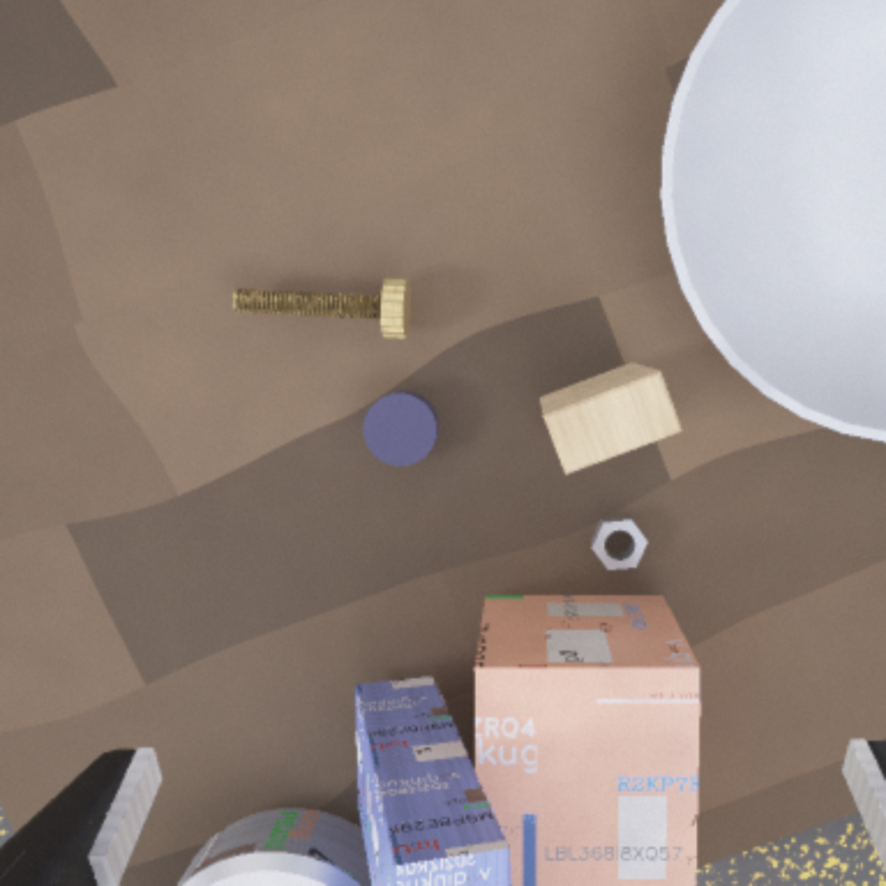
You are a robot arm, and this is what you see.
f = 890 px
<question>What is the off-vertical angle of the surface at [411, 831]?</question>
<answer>0 deg</answer>
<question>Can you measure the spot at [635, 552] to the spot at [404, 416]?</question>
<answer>3.5 in</answer>
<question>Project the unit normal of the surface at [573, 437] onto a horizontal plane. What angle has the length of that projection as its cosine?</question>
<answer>90 deg</answer>
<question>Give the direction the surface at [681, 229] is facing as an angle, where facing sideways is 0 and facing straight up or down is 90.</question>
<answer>32 deg</answer>
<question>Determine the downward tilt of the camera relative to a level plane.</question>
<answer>81 deg</answer>
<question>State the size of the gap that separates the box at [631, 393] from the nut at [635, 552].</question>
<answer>1.1 in</answer>
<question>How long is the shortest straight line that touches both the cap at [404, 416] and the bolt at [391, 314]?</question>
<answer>0.7 in</answer>
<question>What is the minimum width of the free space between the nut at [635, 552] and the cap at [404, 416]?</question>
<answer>2.4 in</answer>
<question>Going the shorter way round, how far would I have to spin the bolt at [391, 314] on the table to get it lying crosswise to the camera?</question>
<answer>2 deg</answer>
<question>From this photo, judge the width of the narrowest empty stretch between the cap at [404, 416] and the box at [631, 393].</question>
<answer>1.4 in</answer>
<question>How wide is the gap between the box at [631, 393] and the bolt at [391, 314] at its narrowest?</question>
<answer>1.9 in</answer>
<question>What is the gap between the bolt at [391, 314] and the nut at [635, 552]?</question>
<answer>3.5 in</answer>
